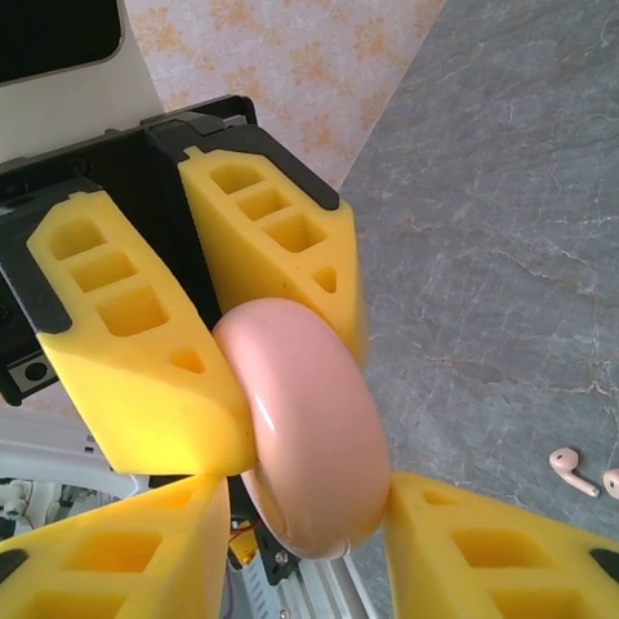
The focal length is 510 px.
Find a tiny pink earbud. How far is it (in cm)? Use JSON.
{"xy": [564, 461], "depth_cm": 30.9}
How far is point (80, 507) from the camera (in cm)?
133.0
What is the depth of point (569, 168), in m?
0.388
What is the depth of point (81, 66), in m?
0.116
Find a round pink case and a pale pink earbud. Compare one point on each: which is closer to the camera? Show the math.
Round pink case: pixel (317, 484), depth ~ 7.8 cm
Pale pink earbud: pixel (618, 480), depth ~ 28.0 cm
Depths: 7.8 < 28.0
Answer: round pink case
